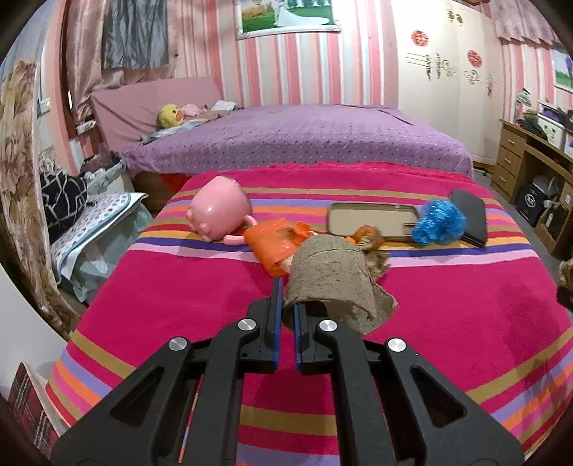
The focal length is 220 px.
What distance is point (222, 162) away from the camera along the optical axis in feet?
3.40

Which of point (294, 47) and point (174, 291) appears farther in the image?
point (294, 47)

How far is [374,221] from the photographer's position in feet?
1.01

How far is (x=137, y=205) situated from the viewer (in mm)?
595

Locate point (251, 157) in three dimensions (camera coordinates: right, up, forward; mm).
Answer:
(-166, 335, 1003)

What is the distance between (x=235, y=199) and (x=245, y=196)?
1.4 centimetres

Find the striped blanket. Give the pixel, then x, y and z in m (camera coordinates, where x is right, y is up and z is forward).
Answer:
[172, 294], at (-0.131, -0.076, 0.223)

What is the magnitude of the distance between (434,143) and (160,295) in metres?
1.16

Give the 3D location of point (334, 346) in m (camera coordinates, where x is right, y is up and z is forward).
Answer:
(0.016, -0.039, 0.065)

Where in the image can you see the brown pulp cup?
(331, 283)

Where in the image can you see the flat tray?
(372, 222)

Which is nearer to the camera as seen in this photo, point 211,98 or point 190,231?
point 190,231

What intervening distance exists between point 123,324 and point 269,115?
165.2cm

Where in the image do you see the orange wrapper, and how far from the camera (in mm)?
(274, 247), 245 mm

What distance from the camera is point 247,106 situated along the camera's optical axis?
8.676 ft

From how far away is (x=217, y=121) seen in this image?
162.5cm

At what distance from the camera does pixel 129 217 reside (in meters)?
0.58

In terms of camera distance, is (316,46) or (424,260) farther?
(316,46)

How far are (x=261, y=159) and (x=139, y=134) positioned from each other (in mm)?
1154

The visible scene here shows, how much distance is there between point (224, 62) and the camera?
2275mm

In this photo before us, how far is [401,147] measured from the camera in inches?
33.75

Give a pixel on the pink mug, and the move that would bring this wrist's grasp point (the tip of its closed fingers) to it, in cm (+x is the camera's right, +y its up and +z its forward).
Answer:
(218,212), offset (-8.6, 5.5, 14.2)
